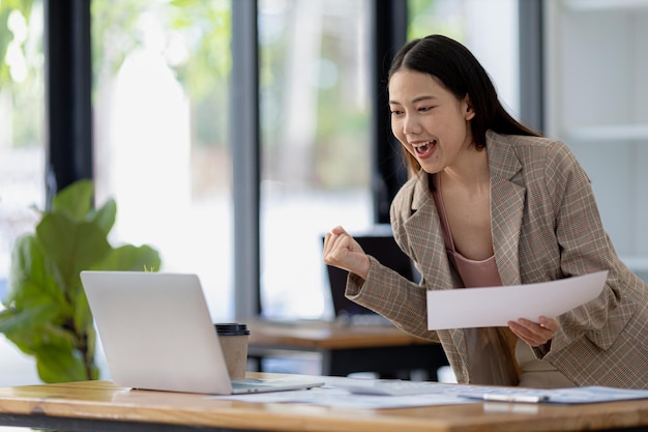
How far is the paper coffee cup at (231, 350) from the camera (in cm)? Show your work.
Edge pixels: (226, 323), (243, 379)
Physical size ≈ 9.9 cm
Size in pixels = √((243 - 226)² + (379 - 323)²) = 59 px
Focal length ≈ 1890 px
Depth = focal length · physical size / size in pixels = 1890 · 9.9 / 59 = 317.1 cm
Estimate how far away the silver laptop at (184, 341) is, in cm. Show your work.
Edge pixels: (109, 370), (323, 381)
Physical size ≈ 35.2 cm
Size in pixels = √((323 - 109)² + (381 - 370)²) = 214 px
Depth = focal length · physical size / size in pixels = 1890 · 35.2 / 214 = 310.9 cm
